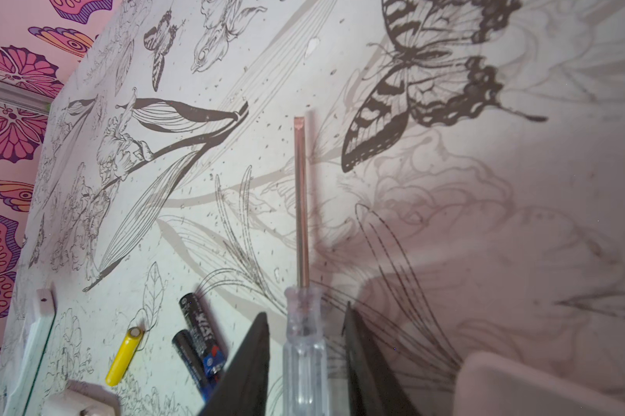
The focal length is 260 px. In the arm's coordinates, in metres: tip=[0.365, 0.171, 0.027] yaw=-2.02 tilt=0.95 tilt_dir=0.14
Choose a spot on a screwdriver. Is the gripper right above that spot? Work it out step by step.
Screwdriver: pixel (304, 353)
Going straight down, the gripper lands at: (303, 327)
Offset right in the picture ~ 0.004 m
Offset up in the picture ~ -0.007 m
Picture right, in the arm's axes = (cos(yaw), sin(yaw)) = (cos(-2.02), sin(-2.02)) = (-0.434, -0.901)
Picture up, in the arm's axes = (-sin(yaw), cos(yaw)) = (0.901, -0.434)
Move = offset right * picture right + offset up * picture up = 0.004 * (-0.434, -0.901) + (-0.007) * (0.901, -0.434) = (-0.008, -0.001) m
New position = tip + move = (0.365, 0.171) + (-0.008, -0.001) = (0.357, 0.170) m
Length of the move = sqrt((-0.008)**2 + (-0.001)**2) = 0.008 m
Lined up (within 0.02 m)? 0.008 < 0.02, so yes
